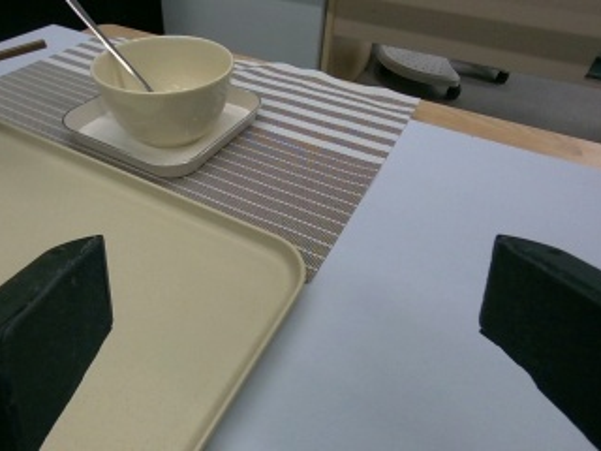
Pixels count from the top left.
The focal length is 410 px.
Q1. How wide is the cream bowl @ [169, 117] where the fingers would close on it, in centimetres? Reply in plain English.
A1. Width-wise, the cream bowl @ [169, 117] comes in at 10.0 cm.

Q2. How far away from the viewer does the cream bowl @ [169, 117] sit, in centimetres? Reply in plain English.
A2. The estimated depth of the cream bowl @ [169, 117] from the camera is 32.8 cm.

